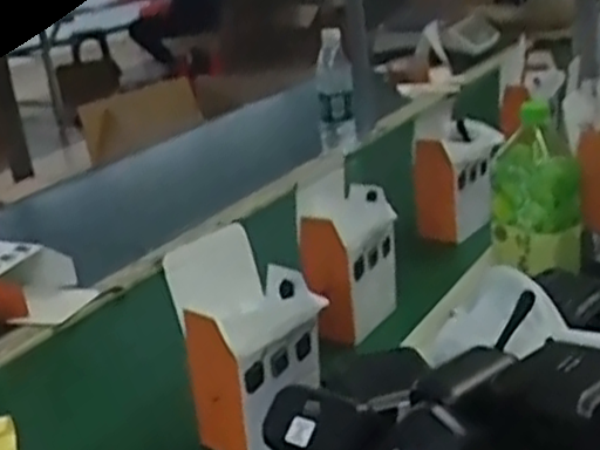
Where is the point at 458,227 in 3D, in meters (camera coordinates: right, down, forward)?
(0.218, 0.004, 1.170)

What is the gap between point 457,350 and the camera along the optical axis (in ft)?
2.52

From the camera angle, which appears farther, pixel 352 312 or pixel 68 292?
pixel 68 292

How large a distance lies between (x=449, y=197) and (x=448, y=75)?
128.7 centimetres

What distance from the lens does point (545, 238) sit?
37.04 inches

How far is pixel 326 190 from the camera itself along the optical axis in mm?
936

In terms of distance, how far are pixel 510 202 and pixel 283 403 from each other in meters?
0.43

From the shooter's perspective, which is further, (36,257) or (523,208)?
(36,257)

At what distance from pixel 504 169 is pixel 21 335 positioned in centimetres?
60.5

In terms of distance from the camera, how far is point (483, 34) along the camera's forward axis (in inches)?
108.85

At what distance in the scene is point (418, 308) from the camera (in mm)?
961

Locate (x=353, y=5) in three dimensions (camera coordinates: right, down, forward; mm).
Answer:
(110, -452, 1752)

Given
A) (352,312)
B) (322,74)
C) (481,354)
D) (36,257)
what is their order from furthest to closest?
(322,74) > (36,257) > (352,312) > (481,354)

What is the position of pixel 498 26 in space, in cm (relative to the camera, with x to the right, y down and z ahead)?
(63.0, -63.0, 270.9)

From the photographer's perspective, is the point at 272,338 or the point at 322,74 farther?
the point at 322,74

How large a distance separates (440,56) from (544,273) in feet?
5.11

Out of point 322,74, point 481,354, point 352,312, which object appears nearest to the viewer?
point 481,354

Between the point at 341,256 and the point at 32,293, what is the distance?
1.494ft

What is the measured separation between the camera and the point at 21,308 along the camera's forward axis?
1053 mm

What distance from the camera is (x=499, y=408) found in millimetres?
633

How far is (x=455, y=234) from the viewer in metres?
1.18

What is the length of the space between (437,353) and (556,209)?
10.76 inches

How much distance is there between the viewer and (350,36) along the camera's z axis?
176.5 cm
